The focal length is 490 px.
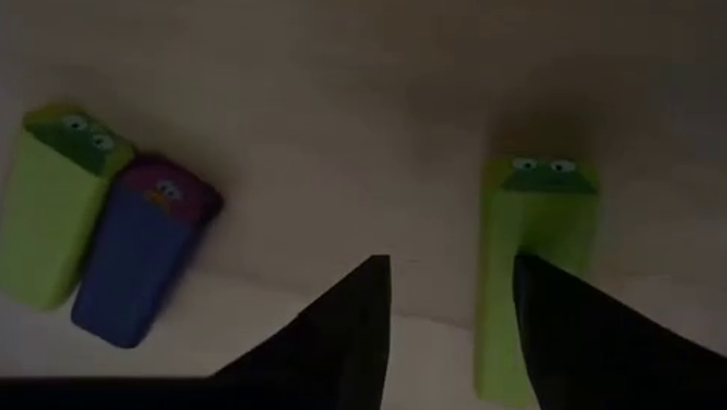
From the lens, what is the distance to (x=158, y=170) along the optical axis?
0.128 meters

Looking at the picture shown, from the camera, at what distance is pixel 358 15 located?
97 mm

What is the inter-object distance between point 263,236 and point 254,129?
0.115ft

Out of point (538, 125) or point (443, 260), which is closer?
point (538, 125)

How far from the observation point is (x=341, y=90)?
108 mm

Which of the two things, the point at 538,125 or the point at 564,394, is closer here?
the point at 564,394

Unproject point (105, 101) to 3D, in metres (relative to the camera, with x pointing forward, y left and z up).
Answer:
(0.130, 0.065, 0.027)

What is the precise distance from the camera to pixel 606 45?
86mm

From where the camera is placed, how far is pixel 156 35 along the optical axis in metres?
0.114

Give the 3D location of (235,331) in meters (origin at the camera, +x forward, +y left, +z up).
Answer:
(0.176, 0.044, -0.044)

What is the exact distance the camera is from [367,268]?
98mm

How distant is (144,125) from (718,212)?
13.9 centimetres

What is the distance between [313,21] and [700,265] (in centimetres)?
10.4

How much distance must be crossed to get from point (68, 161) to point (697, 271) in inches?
6.10

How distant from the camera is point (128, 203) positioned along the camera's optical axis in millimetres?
128

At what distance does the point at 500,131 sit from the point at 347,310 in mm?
52

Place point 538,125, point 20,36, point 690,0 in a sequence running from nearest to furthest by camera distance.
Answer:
point 690,0
point 538,125
point 20,36

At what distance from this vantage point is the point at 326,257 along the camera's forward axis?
141 millimetres

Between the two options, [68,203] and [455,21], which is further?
[68,203]

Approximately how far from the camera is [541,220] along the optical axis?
0.335 ft

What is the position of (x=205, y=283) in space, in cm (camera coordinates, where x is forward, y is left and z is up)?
(16.4, 5.1, -2.5)

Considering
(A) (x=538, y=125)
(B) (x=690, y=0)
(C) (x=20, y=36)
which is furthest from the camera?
(C) (x=20, y=36)

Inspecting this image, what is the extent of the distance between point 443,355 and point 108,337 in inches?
4.41
